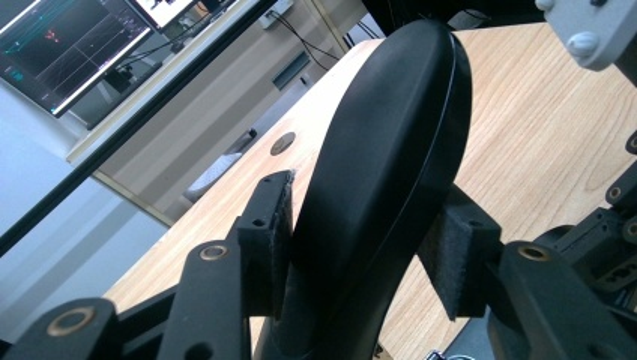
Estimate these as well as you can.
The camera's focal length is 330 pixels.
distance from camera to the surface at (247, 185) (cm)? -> about 48.6 cm
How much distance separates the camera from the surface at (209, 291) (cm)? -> about 5.9 cm
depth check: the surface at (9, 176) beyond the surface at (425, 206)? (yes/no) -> yes
